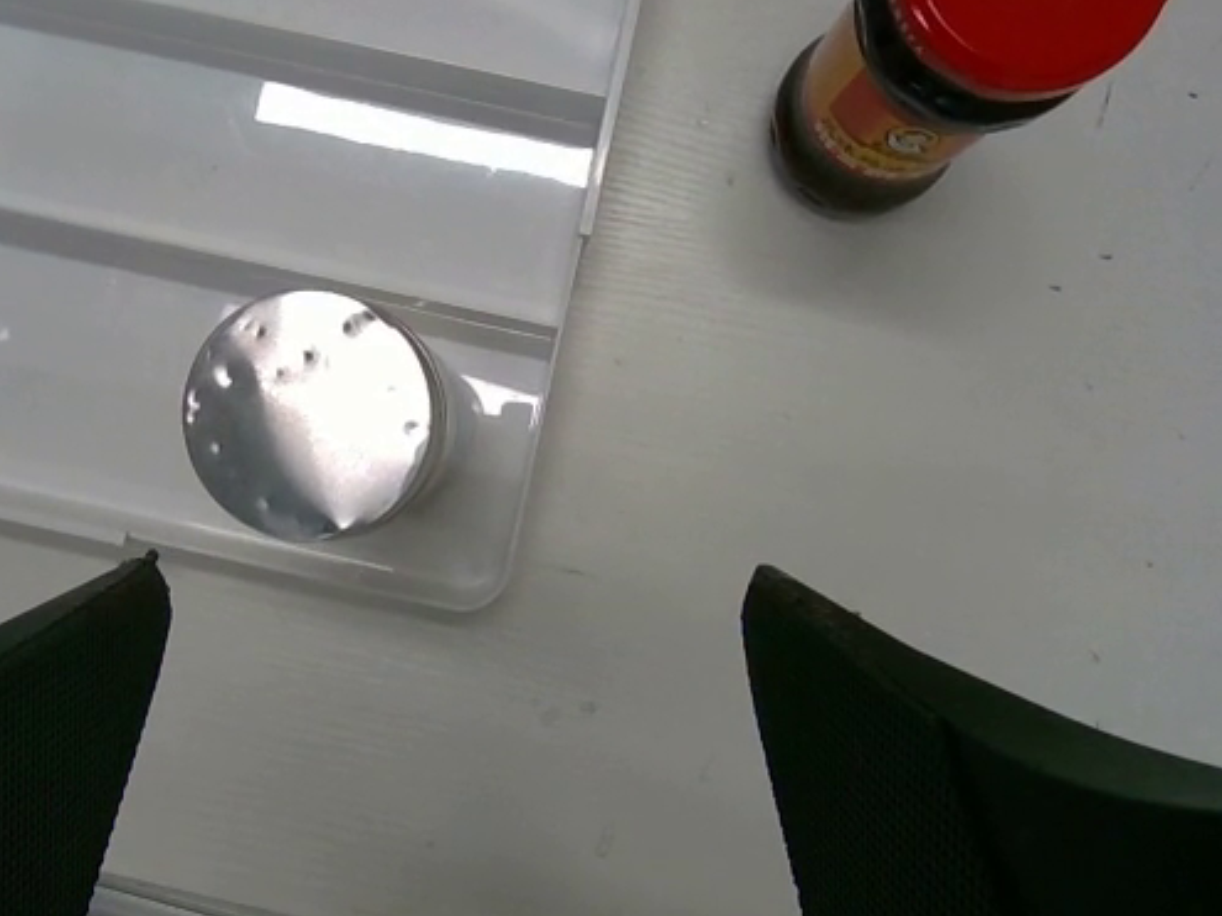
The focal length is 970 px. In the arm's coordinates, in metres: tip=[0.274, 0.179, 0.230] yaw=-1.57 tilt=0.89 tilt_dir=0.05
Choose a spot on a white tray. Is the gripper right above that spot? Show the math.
White tray: at (132, 104)
Spot straight below the gripper: (504, 525)
Gap right in the image: about -0.143 m
Gap up in the image: about 0.157 m
Image right, in the arm's axes = (cos(yaw), sin(yaw)) = (cos(-1.57), sin(-1.57)) = (0.001, -1.000)
Image up, in the arm's axes = (-sin(yaw), cos(yaw)) = (1.000, 0.001)
Move = gap right * image right + gap up * image up = -0.143 * (0.001, -1.000) + 0.157 * (1.000, 0.001) = (0.157, 0.143) m
Goal = tip + move = (0.274, 0.179) + (0.157, 0.143) = (0.431, 0.322) m
Length of the move = sqrt(0.157^2 + 0.143^2) = 0.212 m
Lined up (within 0.02 m)? 0.212 >= 0.02, so no
